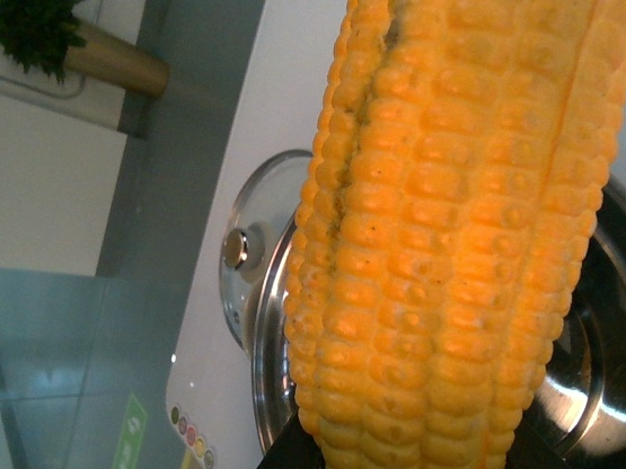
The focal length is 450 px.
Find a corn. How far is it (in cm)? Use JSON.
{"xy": [465, 143], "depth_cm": 6.1}
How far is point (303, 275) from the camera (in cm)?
7.2
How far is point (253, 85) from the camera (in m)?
0.597
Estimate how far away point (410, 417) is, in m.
0.064
